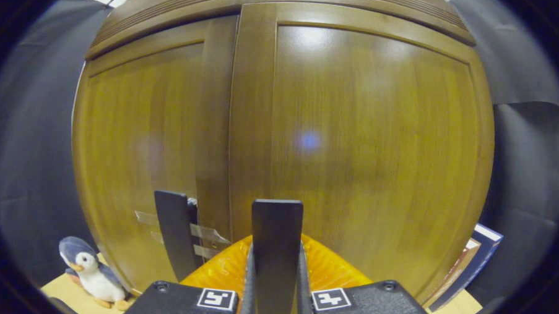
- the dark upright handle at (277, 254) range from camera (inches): 4.3
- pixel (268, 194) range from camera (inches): 5.7
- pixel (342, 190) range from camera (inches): 5.8
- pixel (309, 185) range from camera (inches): 5.8
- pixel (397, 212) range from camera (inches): 5.8
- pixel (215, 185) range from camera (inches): 5.7
